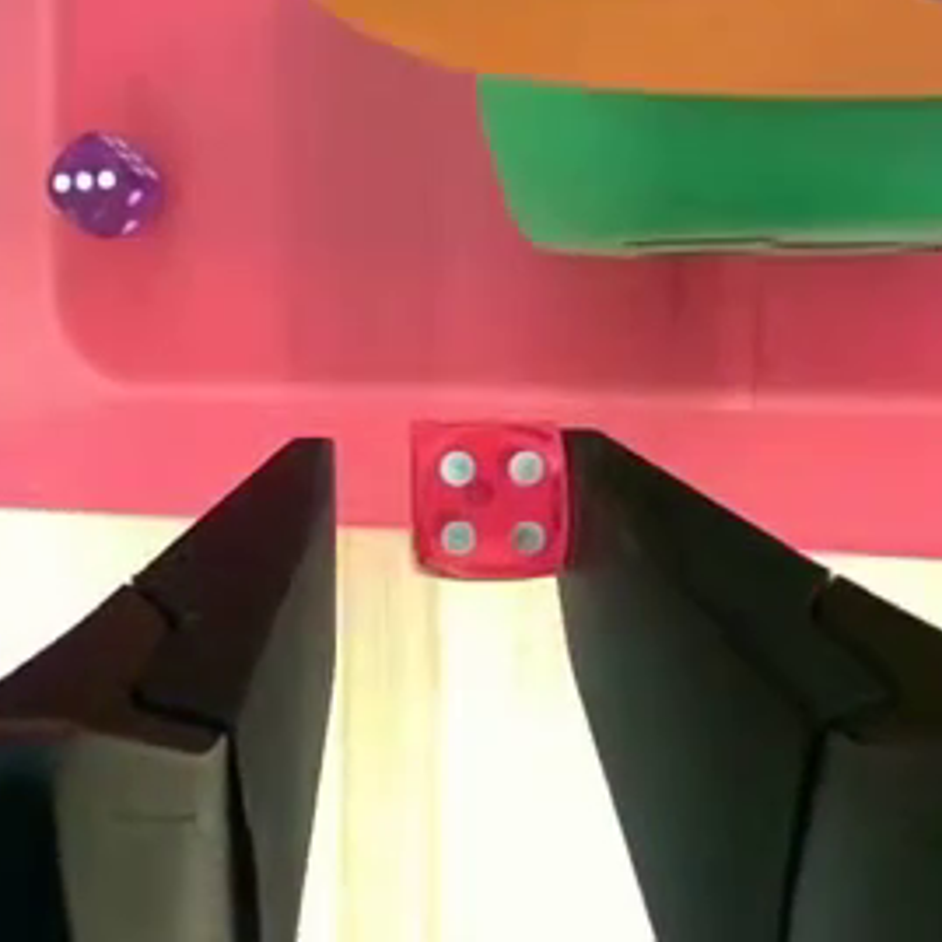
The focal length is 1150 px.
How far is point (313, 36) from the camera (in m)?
0.191
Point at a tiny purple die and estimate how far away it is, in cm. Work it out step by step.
Pixel: (103, 183)
Endpoints: (60, 152), (150, 220)
Span in the image = √((150 - 60)² + (220 - 152)²) = 113 px
Physical span ≈ 1.8 cm
Distance = focal length · physical span / span in the image = 1150 · 1.8 / 113 = 18.3 cm
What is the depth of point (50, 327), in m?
0.198
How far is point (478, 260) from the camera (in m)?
0.183
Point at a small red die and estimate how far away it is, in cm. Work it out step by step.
Pixel: (485, 467)
Endpoints: (490, 425), (490, 576)
Span in the image = 576 - 425 = 151 px
Physical span ≈ 1.3 cm
Distance = focal length · physical span / span in the image = 1150 · 1.3 / 151 = 9.9 cm
